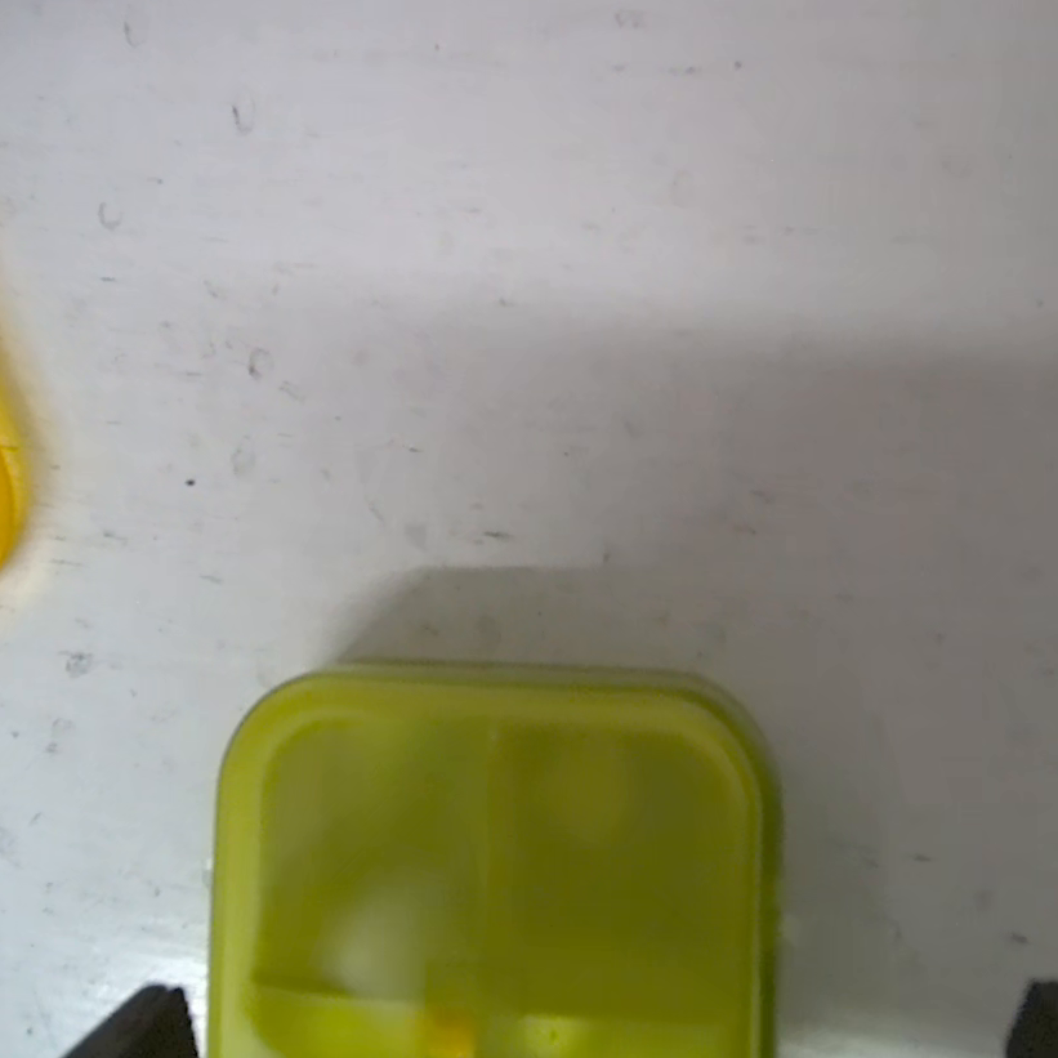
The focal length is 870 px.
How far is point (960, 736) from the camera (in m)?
0.117
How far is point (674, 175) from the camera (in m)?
0.120
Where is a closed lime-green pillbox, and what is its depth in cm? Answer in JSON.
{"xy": [490, 974], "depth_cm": 10.7}
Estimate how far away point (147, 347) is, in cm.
12.8
